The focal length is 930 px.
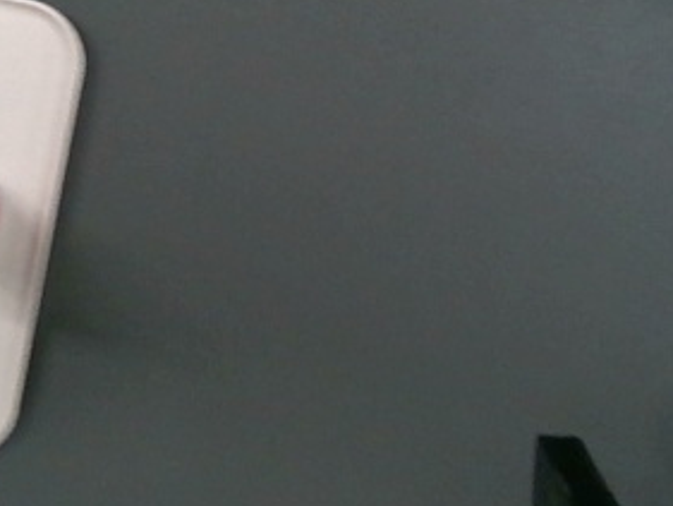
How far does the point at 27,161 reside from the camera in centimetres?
52.4

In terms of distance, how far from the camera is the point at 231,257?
1.798ft

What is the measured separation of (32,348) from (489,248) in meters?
0.277

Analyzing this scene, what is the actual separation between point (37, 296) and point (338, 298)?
17.6 centimetres

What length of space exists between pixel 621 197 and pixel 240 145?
23.3 centimetres

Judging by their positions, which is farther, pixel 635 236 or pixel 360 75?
pixel 635 236

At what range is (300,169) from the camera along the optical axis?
54.2 cm

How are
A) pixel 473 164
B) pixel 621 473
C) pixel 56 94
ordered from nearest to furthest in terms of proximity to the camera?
1. pixel 56 94
2. pixel 473 164
3. pixel 621 473

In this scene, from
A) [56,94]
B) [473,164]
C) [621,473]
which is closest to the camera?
[56,94]

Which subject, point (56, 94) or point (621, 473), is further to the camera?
point (621, 473)

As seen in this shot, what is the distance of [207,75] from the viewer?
20.72 inches

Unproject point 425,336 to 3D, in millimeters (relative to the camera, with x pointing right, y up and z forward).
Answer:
(53, -49, 569)

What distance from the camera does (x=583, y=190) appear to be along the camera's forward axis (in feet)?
1.844

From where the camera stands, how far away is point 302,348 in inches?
22.17

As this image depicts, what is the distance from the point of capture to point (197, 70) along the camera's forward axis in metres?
0.525

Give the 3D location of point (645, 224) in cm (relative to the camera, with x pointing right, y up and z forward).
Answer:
(18.8, 1.8, 57.0)

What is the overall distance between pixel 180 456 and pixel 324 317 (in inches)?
4.72

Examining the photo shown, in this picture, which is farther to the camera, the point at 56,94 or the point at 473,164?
the point at 473,164

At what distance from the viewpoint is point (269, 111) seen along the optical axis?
21.02 inches

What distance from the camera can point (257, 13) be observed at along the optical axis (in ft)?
1.714

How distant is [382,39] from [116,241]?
0.640 ft

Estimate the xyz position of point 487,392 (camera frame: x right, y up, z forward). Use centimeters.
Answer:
(9.1, -8.3, 58.0)

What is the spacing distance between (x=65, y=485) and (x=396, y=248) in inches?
9.54
